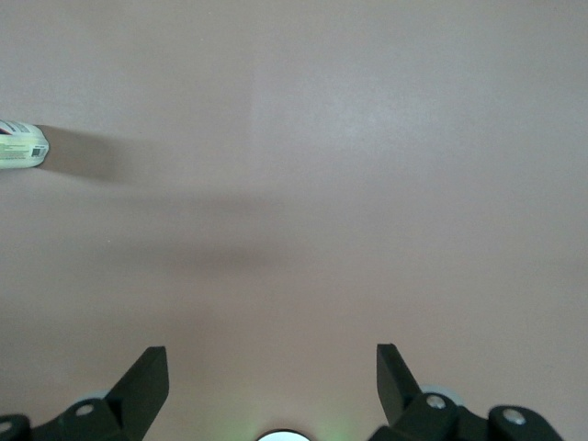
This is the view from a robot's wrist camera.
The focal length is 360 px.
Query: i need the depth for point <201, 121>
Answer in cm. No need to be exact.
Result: 59cm
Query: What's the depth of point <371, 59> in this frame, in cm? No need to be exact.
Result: 57cm
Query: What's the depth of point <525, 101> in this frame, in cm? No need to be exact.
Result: 58cm
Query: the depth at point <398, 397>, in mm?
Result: 118mm
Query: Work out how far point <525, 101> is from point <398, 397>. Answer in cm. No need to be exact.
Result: 63cm
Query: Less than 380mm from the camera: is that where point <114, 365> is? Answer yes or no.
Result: no
